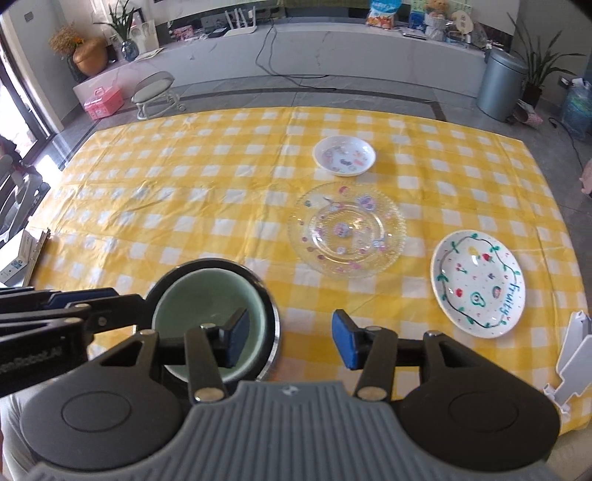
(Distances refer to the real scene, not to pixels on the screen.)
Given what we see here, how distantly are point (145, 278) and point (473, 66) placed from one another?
1.857 metres

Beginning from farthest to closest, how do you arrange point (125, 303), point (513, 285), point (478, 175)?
point (478, 175)
point (513, 285)
point (125, 303)

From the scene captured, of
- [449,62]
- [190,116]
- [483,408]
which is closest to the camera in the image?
[483,408]

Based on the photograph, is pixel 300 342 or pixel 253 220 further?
pixel 253 220

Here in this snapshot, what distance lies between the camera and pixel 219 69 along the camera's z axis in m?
1.487

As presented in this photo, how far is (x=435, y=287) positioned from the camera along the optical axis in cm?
28.7

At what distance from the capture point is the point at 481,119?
1.150 meters

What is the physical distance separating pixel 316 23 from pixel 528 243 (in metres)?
1.708

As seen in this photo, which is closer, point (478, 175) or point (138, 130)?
point (478, 175)

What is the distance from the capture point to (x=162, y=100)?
151.1cm

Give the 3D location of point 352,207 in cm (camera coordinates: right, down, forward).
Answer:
(8.4, -5.8, 37.0)

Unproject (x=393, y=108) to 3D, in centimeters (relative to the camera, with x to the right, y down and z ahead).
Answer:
(51.5, -71.2, 120.6)

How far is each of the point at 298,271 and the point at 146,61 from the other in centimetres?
203.0

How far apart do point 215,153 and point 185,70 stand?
1583mm

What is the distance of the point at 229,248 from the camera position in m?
0.359

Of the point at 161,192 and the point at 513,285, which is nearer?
the point at 513,285

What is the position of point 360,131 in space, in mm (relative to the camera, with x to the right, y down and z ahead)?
(127, -214, 465)

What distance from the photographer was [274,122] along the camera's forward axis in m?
0.503

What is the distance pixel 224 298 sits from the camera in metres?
0.232

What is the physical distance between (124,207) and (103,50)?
2262 millimetres

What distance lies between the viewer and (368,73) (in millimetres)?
1369

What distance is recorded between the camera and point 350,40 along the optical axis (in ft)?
3.987

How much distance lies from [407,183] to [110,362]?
42.1 centimetres
